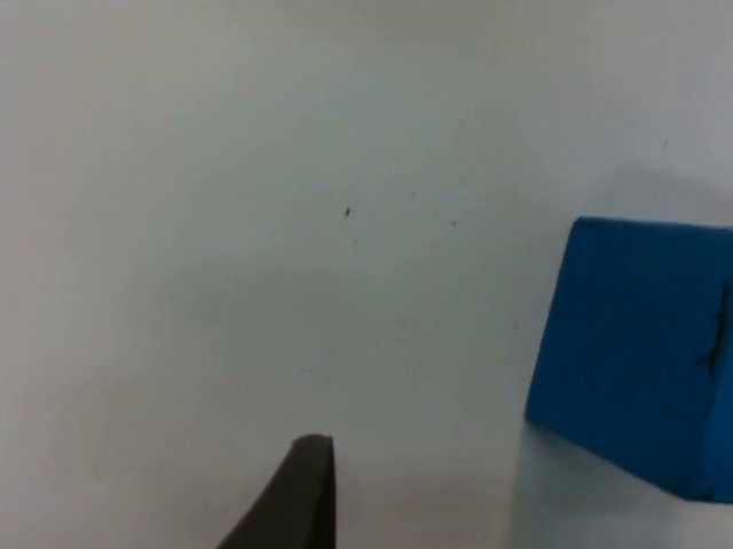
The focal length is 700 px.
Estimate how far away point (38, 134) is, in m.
0.116
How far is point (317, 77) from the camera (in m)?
0.134
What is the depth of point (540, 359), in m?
0.166
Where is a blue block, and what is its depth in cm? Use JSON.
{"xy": [632, 382], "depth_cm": 13.6}
